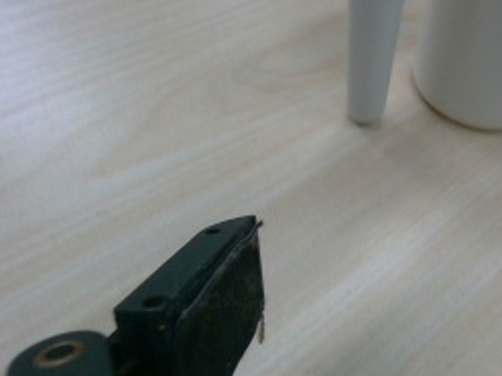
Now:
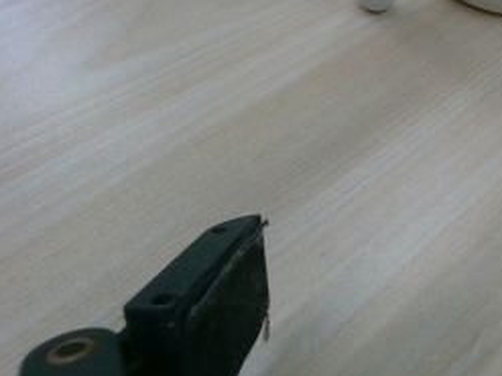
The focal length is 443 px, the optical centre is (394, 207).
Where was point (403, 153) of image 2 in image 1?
[385, 268]
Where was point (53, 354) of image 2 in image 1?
on the gripper
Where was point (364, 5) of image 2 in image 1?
[354, 117]
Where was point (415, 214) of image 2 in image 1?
[395, 330]
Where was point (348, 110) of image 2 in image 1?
[336, 223]
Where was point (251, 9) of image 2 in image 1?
[249, 117]
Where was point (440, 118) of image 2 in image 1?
[420, 232]
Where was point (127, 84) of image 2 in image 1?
[128, 192]
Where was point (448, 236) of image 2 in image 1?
[425, 353]
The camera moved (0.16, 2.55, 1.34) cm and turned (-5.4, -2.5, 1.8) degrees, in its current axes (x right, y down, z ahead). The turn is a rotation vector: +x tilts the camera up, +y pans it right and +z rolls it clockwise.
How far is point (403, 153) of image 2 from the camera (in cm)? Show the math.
In image 1: (385, 268)
Lens distortion: small
Without the rotation = (385, 268) rotated by (5.4, 2.5, -1.8) degrees = (406, 226)
Disparity in y = 226 − 153 = 73 px
Pixels from centre = 226 − 207 = 19 px
Depth = (focal length × move down − pixels from centre × move ahead) ÷ disparity = (443 × 2.55 − 19 × 1.34) ÷ 73 = (1129.65 − 25.46) ÷ 73 = 1104.19 ÷ 73 = 15.1 cm
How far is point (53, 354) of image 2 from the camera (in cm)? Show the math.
In image 1: it moves with the camera, so can't triangulate
Depth ≈ 5.9 cm
